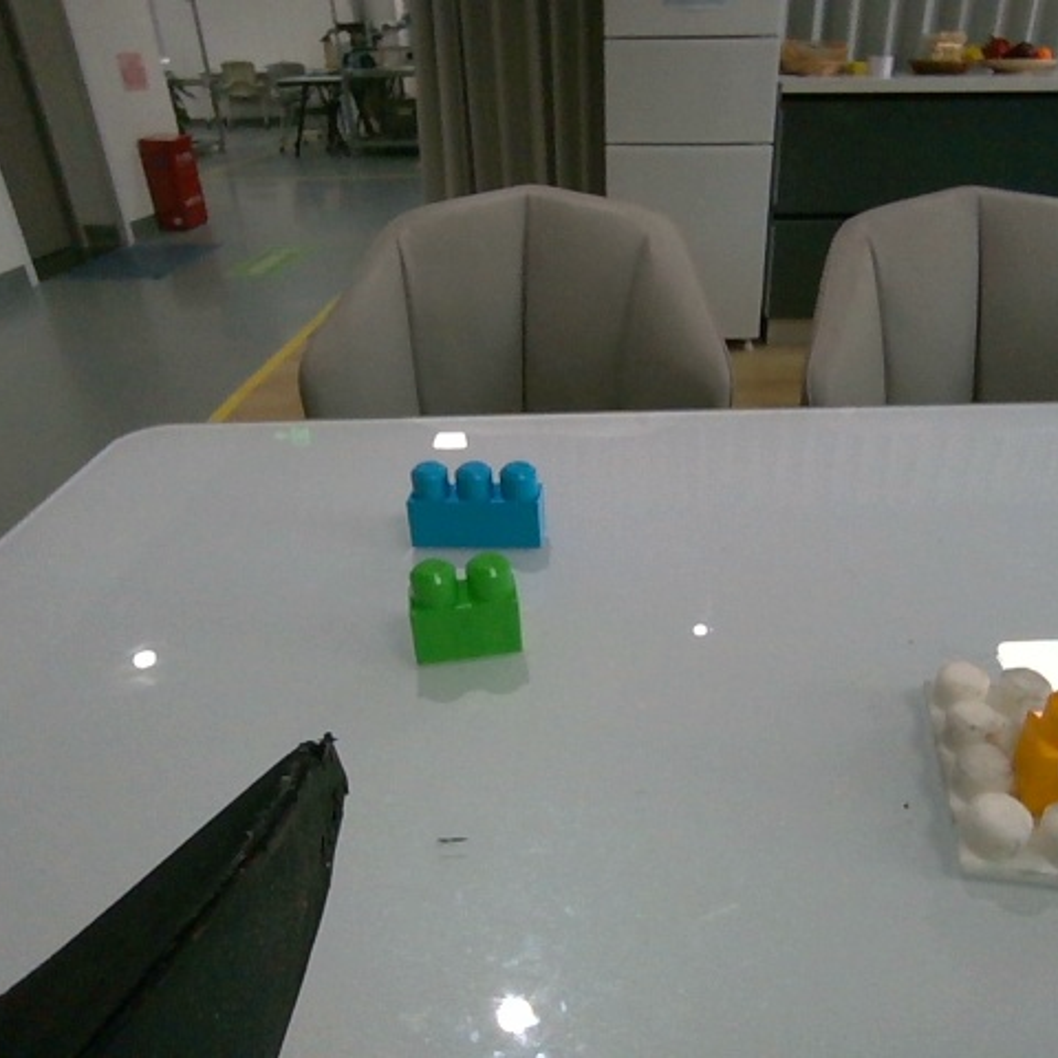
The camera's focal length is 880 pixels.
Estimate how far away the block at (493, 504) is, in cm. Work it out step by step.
Actual span ≈ 9.6 cm
Opposite edges: (408, 504), (543, 504)
Span in pixels = 543 - 408 = 135 px
Distance from the camera = focal length · actual span / span in pixels = 880 · 9.6 / 135 = 62.6 cm
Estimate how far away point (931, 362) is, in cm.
97.3
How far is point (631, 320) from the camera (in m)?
0.967
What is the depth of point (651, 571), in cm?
61.3
